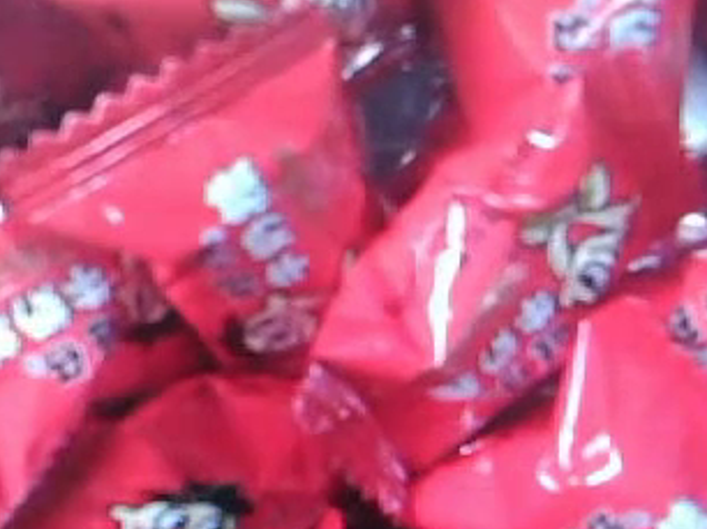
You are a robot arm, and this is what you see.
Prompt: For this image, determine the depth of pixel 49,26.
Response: 91 millimetres

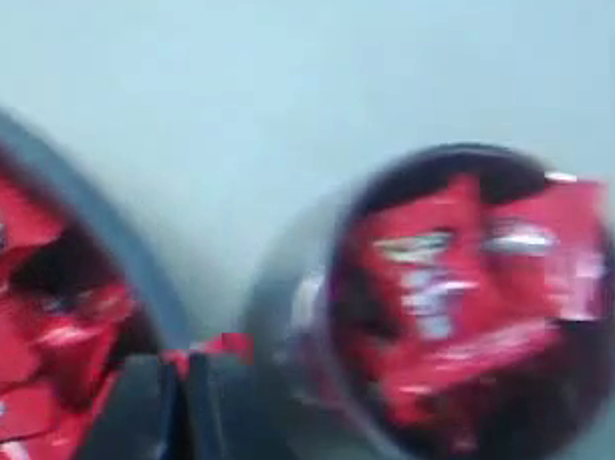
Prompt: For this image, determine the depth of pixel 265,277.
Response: 241 millimetres

